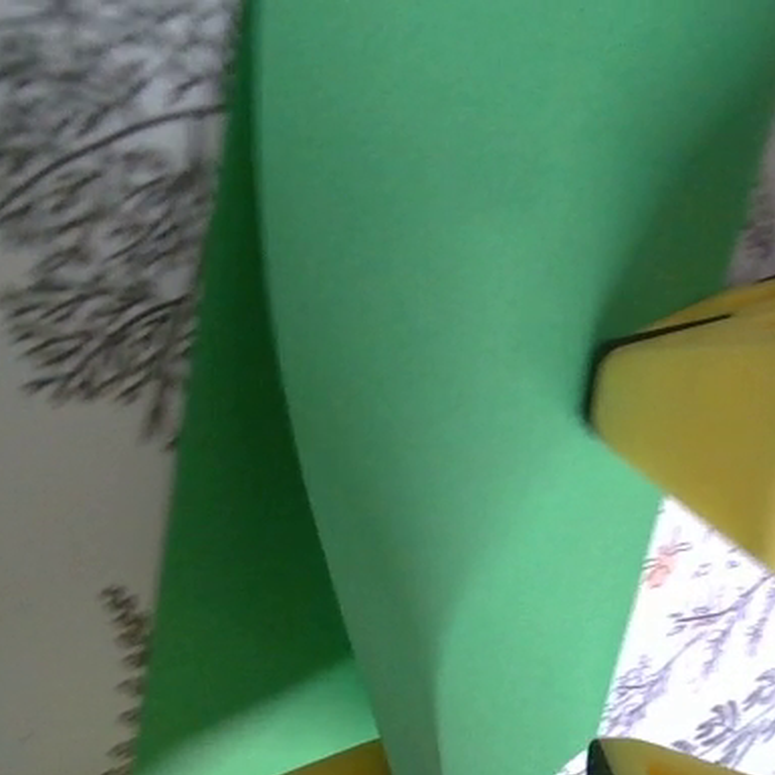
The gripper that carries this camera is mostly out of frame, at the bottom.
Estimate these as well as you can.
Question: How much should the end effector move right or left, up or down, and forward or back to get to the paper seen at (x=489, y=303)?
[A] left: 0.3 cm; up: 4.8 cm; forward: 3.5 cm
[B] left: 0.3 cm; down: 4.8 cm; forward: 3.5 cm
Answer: [A]

